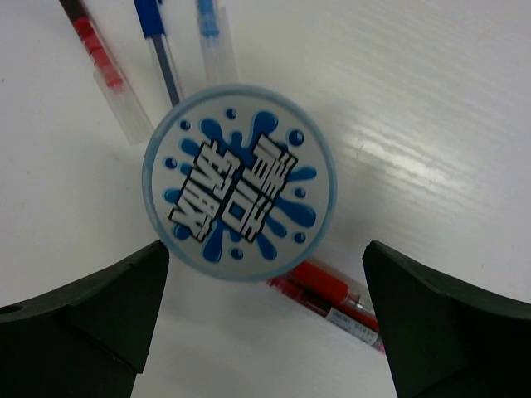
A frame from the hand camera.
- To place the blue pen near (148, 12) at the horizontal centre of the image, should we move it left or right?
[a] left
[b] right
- [b] right
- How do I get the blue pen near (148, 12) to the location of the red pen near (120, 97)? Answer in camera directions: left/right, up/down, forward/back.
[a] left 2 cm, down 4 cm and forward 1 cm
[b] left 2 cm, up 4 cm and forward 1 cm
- [a] left 2 cm, down 4 cm and forward 1 cm
